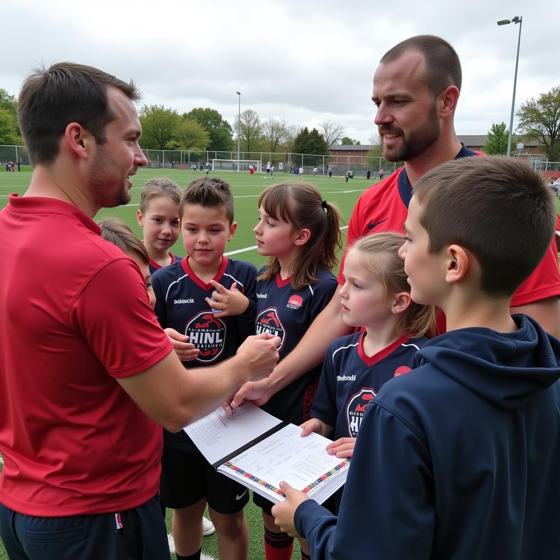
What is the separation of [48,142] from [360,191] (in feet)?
88.7

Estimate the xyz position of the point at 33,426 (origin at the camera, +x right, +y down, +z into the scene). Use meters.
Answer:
(-0.80, 0.48, 1.46)

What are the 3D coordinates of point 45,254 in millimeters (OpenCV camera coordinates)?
(-697, -77, 1332)

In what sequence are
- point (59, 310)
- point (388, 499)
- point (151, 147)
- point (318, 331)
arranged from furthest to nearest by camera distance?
point (151, 147) → point (318, 331) → point (59, 310) → point (388, 499)

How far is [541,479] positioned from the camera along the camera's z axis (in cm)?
115

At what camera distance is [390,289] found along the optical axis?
6.73 ft

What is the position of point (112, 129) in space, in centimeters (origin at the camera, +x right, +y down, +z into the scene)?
(-59, -53, 158)

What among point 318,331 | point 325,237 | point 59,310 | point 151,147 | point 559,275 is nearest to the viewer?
point 59,310

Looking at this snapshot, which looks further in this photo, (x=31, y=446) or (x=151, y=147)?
(x=151, y=147)

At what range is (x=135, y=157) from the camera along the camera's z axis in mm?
1713

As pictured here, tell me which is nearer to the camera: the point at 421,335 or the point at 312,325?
the point at 421,335

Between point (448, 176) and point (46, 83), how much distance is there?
1342mm

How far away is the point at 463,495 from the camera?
1028 mm

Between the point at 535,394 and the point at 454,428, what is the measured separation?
0.26 m

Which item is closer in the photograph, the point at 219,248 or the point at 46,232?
the point at 46,232

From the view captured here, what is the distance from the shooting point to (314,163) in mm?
56438

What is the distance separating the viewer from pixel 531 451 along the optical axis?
1104 millimetres

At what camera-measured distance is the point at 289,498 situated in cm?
143

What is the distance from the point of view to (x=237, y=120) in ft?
244

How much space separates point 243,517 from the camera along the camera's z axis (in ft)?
8.27

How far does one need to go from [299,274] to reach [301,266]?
0.06 meters

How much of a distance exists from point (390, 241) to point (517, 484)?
48.3 inches

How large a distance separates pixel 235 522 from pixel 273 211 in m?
1.76
